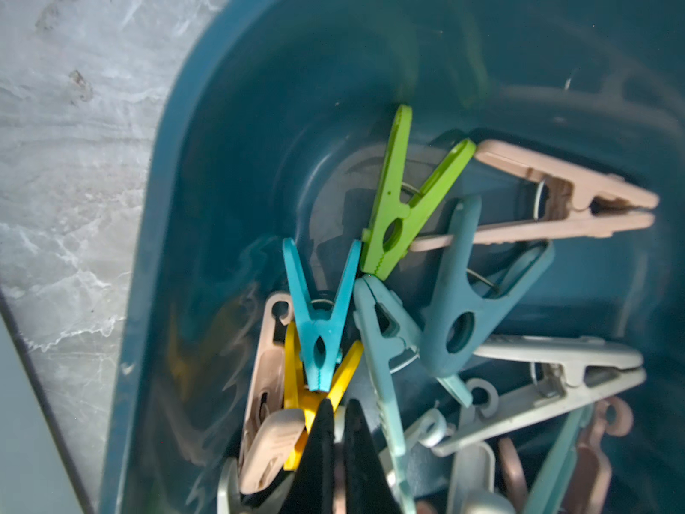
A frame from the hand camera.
Q1. So how far is the spot at column 109, row 309 from the spot at column 368, row 263? (in cm)
A1. approx. 12.3 centimeters

Q2. Which is farther out, the spot at column 109, row 309 or the spot at column 296, row 309?
A2. the spot at column 109, row 309

Q3. Is distance camera to the spot at column 559, row 471 smaller than 6.3 centimeters?
A3. no

Q4. Estimate the distance that separates the spot at column 559, row 471 and the spot at column 296, row 309. (in cm)
A4. approx. 11.0 centimeters

Q5. Quick one: the spot at column 351, row 273 nearer the lens than the spot at column 158, row 478?
A5. no

Q6. Work out how far the spot at column 368, row 263 is from the camera's viewpoint. (in cm)
A6. approx. 10.6 centimeters

